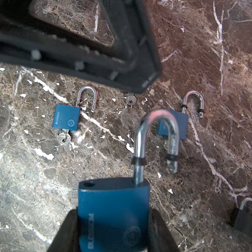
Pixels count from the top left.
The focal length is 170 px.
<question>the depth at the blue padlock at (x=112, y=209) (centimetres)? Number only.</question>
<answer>8.4</answer>
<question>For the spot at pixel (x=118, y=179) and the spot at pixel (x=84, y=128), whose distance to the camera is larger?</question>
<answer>spot at pixel (x=84, y=128)</answer>
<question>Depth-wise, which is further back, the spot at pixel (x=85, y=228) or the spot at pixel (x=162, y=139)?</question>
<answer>spot at pixel (x=162, y=139)</answer>
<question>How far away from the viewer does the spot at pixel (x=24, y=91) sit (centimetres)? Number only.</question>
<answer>26.0</answer>
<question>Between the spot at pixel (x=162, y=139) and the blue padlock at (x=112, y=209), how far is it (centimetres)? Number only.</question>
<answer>21.3</answer>
